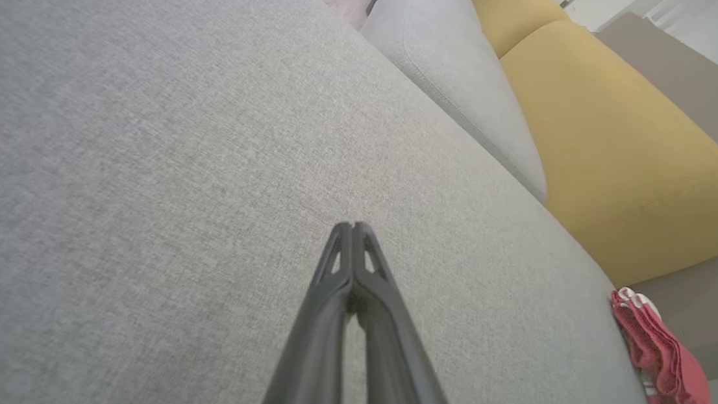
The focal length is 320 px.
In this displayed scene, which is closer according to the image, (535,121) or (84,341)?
(84,341)

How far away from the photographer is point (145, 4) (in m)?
0.181

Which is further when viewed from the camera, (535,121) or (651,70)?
(651,70)

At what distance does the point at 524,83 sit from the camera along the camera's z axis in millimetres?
1274

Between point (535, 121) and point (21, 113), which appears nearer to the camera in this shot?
point (21, 113)

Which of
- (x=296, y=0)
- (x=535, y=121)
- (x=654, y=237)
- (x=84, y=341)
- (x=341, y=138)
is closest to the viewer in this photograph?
(x=84, y=341)

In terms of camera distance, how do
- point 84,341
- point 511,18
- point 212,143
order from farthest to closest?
point 511,18 → point 212,143 → point 84,341

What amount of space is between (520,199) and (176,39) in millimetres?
431

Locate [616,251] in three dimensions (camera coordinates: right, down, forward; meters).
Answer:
(0.627, 0.120, 0.766)

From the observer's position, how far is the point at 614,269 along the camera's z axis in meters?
0.812

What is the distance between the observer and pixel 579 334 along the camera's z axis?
34.1 cm

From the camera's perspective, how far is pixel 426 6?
35.08 inches

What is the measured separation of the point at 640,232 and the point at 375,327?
0.915 metres

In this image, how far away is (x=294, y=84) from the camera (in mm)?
231

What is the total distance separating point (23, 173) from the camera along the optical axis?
4.33 inches

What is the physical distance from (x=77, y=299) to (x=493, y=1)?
2.536 m

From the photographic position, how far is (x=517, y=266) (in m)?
0.315

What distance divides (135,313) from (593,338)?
1.477ft

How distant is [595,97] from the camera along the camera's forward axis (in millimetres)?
947

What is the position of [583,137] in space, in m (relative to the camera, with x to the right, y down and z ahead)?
(0.634, -0.183, 0.896)

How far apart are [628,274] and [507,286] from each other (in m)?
0.792

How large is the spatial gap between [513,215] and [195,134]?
34.6 centimetres

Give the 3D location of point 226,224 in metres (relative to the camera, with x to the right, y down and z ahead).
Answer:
(-0.063, 0.011, 0.150)
